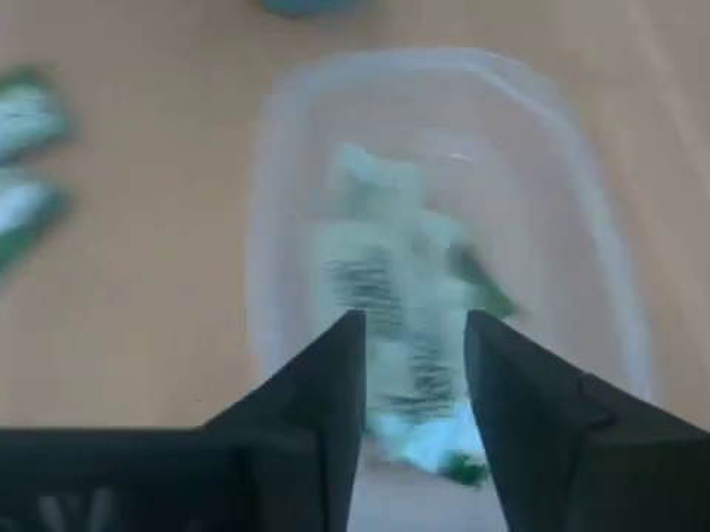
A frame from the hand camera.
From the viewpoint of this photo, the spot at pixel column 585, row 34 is 22.0cm away.
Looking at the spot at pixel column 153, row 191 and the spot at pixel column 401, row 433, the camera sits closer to the spot at pixel column 401, row 433.
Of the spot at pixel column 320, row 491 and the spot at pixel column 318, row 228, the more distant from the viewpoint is the spot at pixel column 318, row 228.
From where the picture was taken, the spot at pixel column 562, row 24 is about 22.1cm away.
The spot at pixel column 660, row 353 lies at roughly 17.0cm from the camera.
